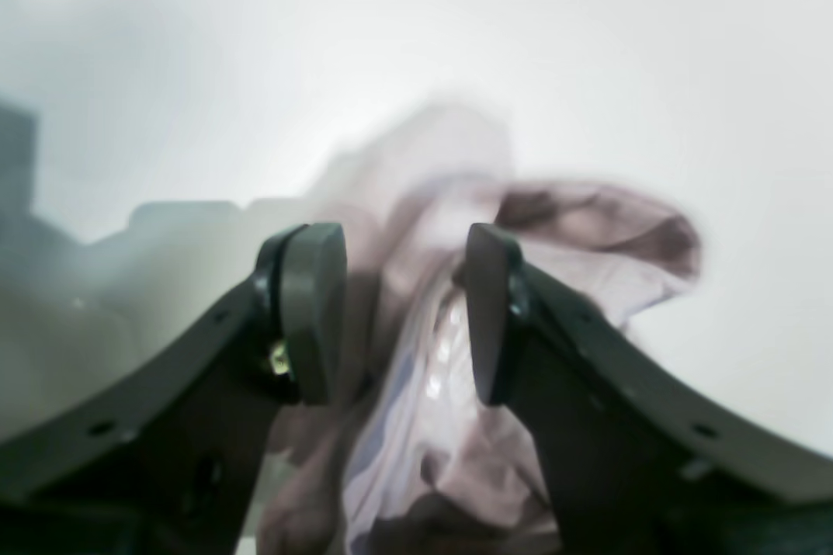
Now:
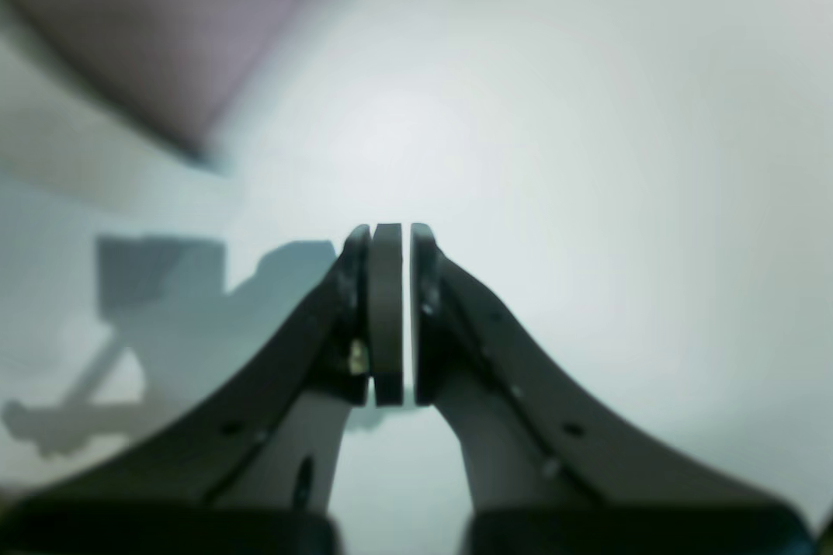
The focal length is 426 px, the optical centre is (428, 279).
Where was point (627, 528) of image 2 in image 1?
on the gripper
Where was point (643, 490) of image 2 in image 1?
on the gripper
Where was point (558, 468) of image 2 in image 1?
on the gripper
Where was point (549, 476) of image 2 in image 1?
on the gripper
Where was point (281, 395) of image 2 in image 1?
on the gripper
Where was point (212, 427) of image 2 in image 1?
on the gripper
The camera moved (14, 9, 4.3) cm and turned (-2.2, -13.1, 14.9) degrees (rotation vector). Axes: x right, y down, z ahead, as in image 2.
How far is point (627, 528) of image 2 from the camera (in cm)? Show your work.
Match in image 1: it moves with the camera, so can't triangulate
Depth ≈ 3.8 cm
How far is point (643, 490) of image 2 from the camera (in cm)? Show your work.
Match in image 1: it moves with the camera, so can't triangulate
Depth ≈ 4.8 cm
